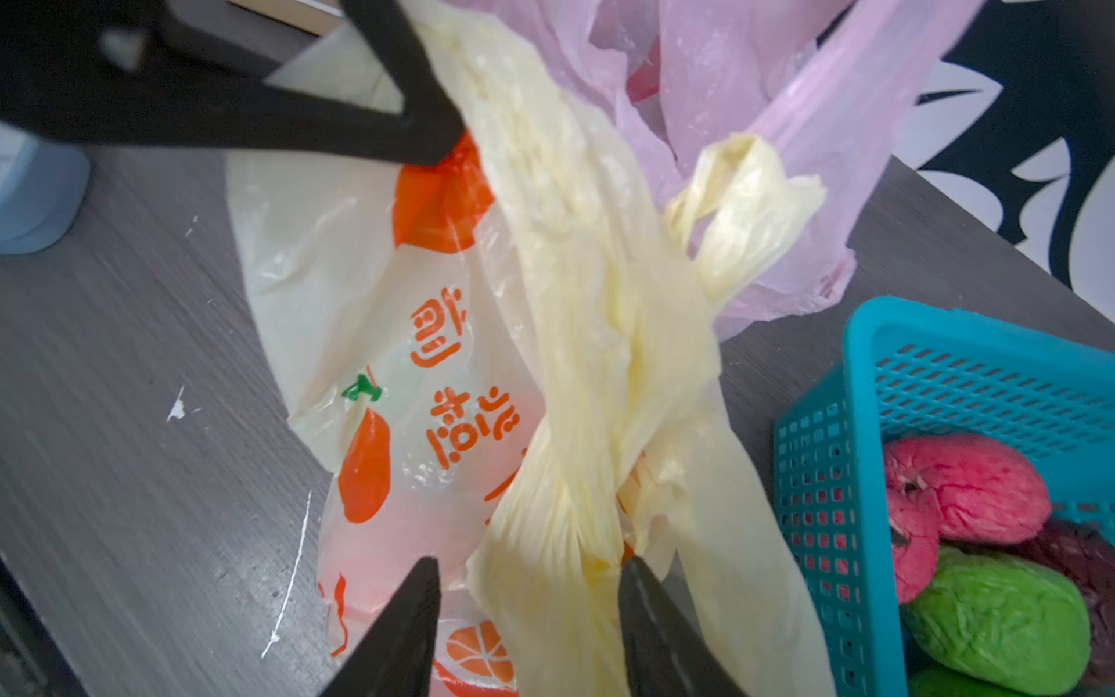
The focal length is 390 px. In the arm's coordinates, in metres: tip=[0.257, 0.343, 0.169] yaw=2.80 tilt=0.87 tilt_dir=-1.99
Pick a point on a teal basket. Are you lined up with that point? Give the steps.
Teal basket: pixel (938, 371)
Where the gripper would land, going straight down: (519, 545)
Offset right in the picture ≈ 0.220 m
Offset up in the picture ≈ 0.083 m
Picture right, in the arm's axes = (cos(yaw), sin(yaw)) = (cos(2.80), sin(2.80)) = (-0.942, 0.335)
Picture up, in the arm's axes = (-sin(yaw), cos(yaw)) = (-0.335, -0.942)
Move = offset right · picture right + offset up · picture up = 0.220 · (-0.942, 0.335) + 0.083 · (-0.335, -0.942) = (-0.235, -0.004) m
Goal = tip + move = (0.257, 0.343) + (-0.235, -0.004) = (0.022, 0.339) m
Length of the move = √((-0.235)² + (-0.004)²) = 0.235 m
Lined up (within 0.02 m)? 0.235 ≥ 0.02, so no
